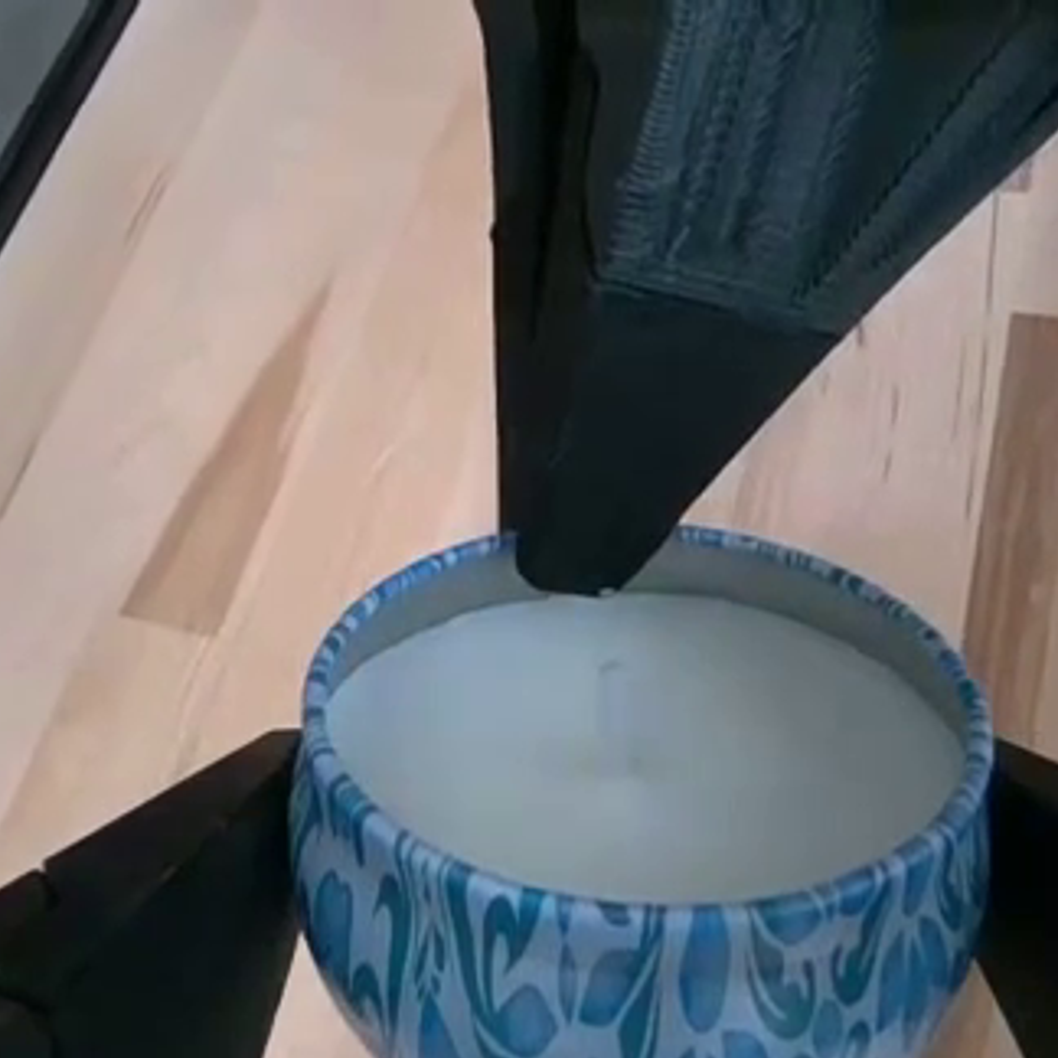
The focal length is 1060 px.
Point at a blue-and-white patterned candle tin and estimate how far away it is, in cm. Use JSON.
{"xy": [635, 1007], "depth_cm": 7.4}
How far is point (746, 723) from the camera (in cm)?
10.3
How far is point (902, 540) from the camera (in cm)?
25.9
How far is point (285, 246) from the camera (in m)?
0.34
